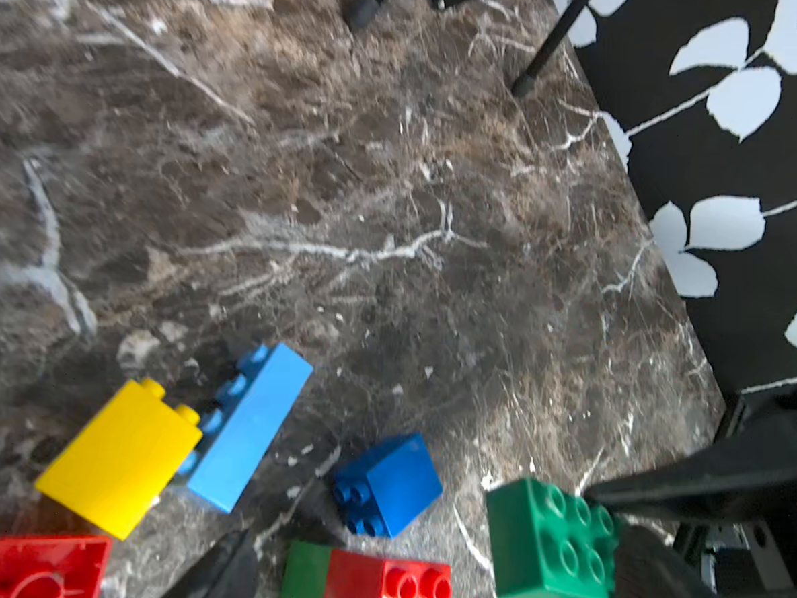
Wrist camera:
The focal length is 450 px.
If something were placed exactly halfway between the yellow brick near [120, 458] and the light blue brick near [249, 426], would it appear to the right of the yellow brick near [120, 458]?
Answer: Yes.
If a person has spotted the light green brick near [302, 586], is looking leftward in the picture the right advice for finding the yellow brick near [120, 458]?
Answer: Yes.
If the gripper's lateral error is its position minus the light green brick near [302, 586]'s, with leftward positive in the camera view, is that error positive or negative?
Answer: Negative.
